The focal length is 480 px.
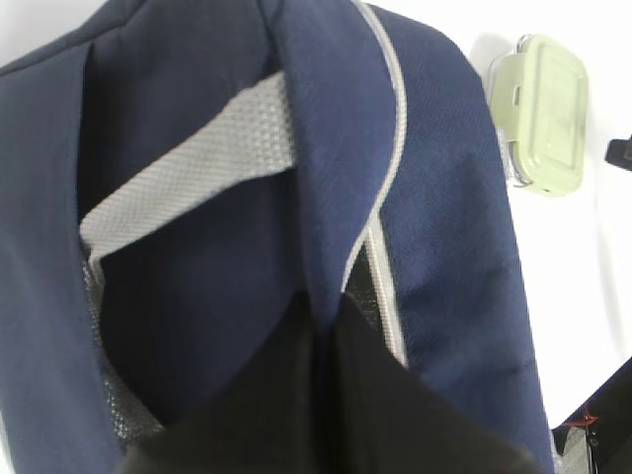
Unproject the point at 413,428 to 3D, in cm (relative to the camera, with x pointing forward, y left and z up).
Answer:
(6.4, -1.3, -2.7)

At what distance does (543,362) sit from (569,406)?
0.066 meters

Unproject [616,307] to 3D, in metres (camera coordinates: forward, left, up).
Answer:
(0.580, -0.356, -0.103)

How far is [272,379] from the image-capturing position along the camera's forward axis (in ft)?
0.256

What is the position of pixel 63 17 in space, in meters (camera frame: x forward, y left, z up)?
(0.286, 0.147, 0.119)

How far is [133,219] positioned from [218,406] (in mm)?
66

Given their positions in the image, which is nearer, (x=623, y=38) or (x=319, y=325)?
(x=319, y=325)

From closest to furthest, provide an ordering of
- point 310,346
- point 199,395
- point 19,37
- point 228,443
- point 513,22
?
point 228,443, point 310,346, point 199,395, point 19,37, point 513,22

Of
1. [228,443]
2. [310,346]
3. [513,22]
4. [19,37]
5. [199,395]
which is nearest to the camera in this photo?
[228,443]

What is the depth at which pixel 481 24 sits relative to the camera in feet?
1.569

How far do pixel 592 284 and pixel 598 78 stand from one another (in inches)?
9.67

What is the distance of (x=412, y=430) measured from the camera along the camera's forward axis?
2.51 inches

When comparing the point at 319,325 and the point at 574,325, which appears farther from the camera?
the point at 574,325

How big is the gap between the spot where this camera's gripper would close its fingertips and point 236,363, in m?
0.028

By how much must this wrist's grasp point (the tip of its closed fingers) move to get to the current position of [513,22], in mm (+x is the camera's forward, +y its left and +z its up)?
(383, -200, 235)

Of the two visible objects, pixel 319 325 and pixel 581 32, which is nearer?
pixel 319 325

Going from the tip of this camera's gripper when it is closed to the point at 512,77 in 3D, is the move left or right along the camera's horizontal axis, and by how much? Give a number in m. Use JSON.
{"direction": "right", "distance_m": 0.173}

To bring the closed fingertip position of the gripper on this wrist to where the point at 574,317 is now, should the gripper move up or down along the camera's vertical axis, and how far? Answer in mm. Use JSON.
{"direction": "down", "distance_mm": 74}

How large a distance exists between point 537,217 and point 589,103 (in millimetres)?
171

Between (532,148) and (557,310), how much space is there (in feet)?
0.637

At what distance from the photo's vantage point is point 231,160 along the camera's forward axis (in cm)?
10.7

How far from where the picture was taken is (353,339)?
9.3 cm

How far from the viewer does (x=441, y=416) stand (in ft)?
0.225

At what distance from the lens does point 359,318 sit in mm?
103

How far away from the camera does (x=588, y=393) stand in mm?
541

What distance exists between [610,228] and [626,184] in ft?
0.227

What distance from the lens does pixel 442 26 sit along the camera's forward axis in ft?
1.481
